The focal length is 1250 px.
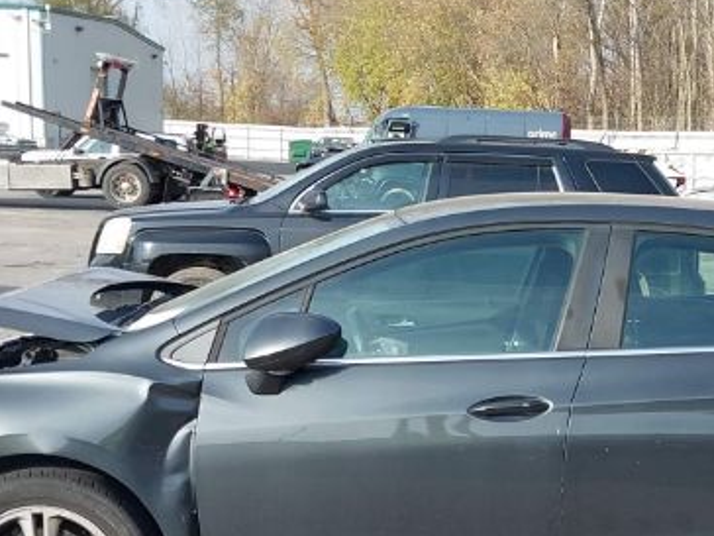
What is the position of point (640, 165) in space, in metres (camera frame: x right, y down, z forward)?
(2.15, -0.78, 9.48)

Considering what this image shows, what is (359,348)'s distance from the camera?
4.18 meters

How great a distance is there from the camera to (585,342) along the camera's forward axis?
13.5 ft

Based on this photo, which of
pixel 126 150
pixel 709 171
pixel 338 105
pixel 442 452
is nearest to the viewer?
pixel 442 452

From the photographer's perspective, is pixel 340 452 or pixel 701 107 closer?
pixel 340 452

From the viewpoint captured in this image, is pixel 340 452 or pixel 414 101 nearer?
pixel 340 452

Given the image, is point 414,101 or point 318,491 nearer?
point 318,491

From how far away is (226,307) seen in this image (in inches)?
169

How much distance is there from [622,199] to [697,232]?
32cm

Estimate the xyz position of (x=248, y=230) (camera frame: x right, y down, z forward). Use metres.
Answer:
(-0.81, -0.27, 9.72)

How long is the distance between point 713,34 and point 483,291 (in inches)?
1732

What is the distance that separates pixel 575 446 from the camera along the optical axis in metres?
3.96

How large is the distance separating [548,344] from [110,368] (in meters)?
1.44

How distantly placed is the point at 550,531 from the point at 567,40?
1920 inches

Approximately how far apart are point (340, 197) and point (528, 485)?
6.14 meters

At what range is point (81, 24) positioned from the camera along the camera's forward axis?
5047cm

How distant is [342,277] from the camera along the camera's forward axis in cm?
427

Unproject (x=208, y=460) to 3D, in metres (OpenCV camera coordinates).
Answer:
(-0.48, 0.62, 4.09)

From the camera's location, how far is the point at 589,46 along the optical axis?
50589mm

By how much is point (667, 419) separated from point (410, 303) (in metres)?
0.94

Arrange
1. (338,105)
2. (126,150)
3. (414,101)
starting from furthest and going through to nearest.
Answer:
(338,105) → (414,101) → (126,150)

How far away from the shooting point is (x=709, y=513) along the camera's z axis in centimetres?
397

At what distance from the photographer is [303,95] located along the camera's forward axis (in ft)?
237
